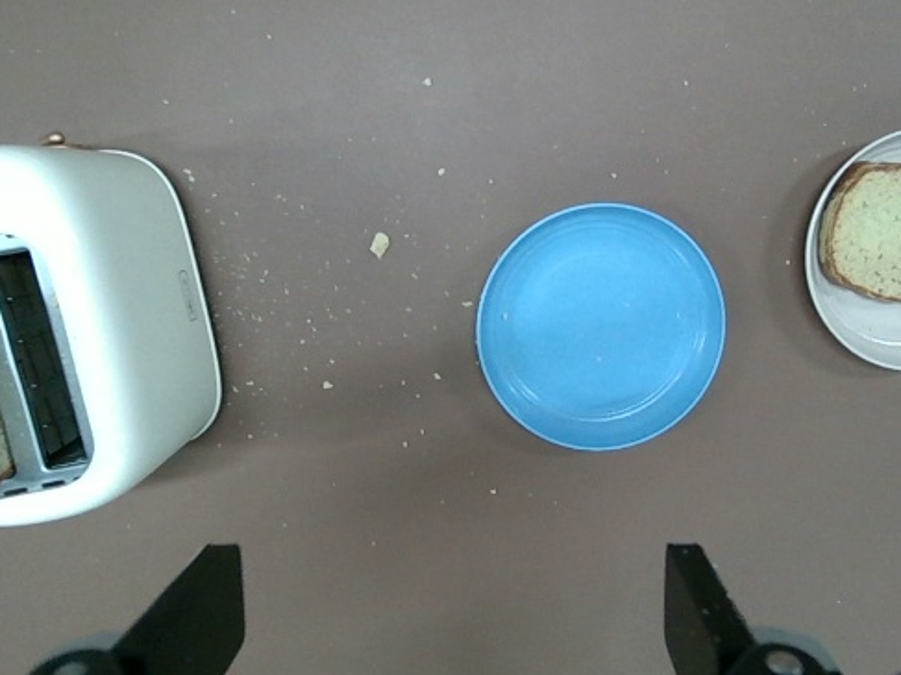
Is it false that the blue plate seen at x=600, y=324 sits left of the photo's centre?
yes
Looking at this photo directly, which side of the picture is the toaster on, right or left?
left
